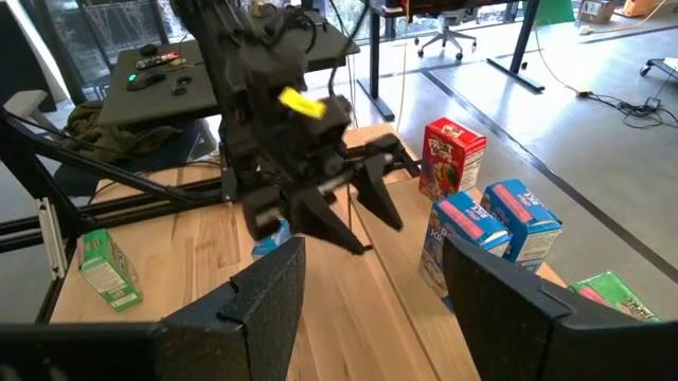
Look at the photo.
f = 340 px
### If the robot picked up the red box located at x=456, y=144 and carried it over to the green cereal box located at x=107, y=270, would it move up or down in the image? Format: JSON
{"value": "down"}

### If the robot picked up the blue cereal box located at x=510, y=201, which horizontal direction would it need to carry it to reach the green cereal box located at x=107, y=270? Format: JSON
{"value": "left"}

### The blue cereal box located at x=510, y=201 is the target. Does the green cereal box located at x=107, y=270 need to go farther from the camera or closer to it to reach it? Answer with one word. Format: JSON
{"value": "closer"}

### Horizontally in the image, is the red box located at x=456, y=144 on the left or the right of the green cereal box located at x=107, y=270? Format: JSON
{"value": "right"}

### Image-space vertical direction needed to move the blue cereal box located at x=510, y=201 onto the green cereal box located at x=107, y=270: up or down? Format: JSON
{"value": "down"}

